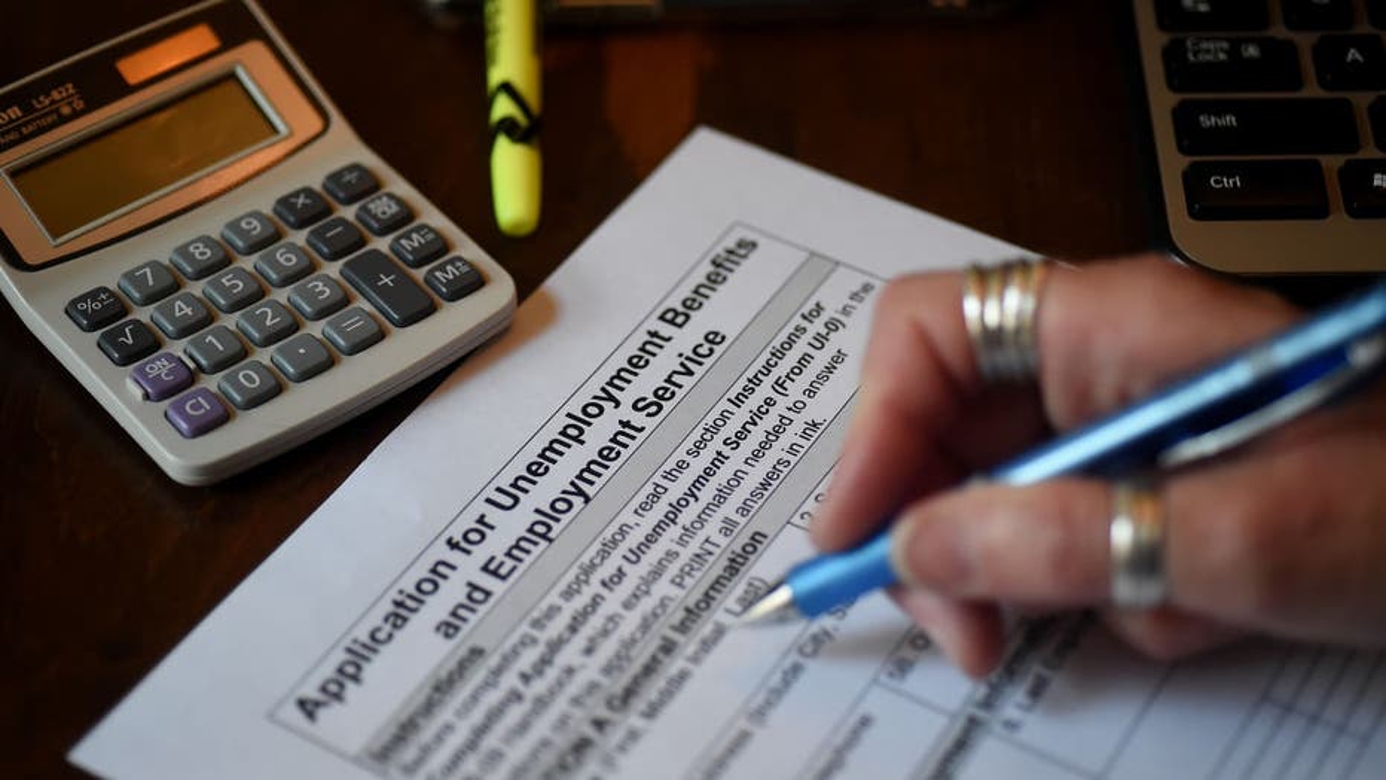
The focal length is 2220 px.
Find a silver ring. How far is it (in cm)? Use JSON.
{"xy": [1136, 547], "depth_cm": 35.3}
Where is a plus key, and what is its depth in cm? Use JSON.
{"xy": [387, 288], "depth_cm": 44.6}
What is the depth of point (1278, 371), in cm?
35.0
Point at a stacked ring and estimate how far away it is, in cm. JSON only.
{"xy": [1004, 317], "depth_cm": 38.8}
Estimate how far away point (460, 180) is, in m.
0.482
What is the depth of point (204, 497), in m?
0.431
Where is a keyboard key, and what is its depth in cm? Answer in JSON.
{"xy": [1266, 127], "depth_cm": 45.4}
